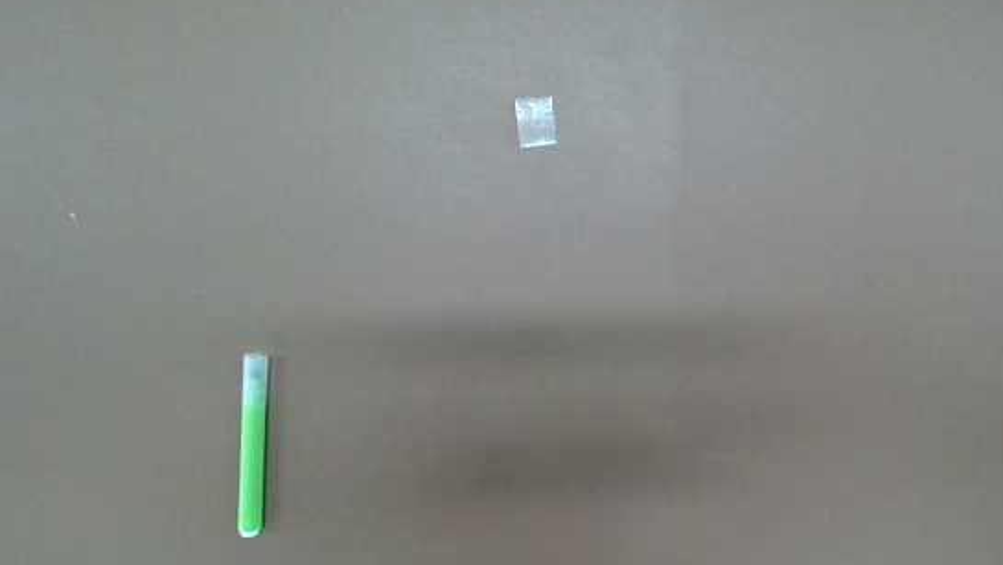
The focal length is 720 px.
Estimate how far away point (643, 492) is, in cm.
51.6
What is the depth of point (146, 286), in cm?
47.2
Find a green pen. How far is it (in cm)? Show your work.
Location: (254, 365)
Edges: (250, 536), (256, 354)
Span in pixels = √((256 - 250)² + (536 - 354)²) = 182 px
True span ≈ 13.3 cm
Depth = focal length · true span / span in pixels = 720 · 13.3 / 182 = 52.6 cm
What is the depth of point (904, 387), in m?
0.51
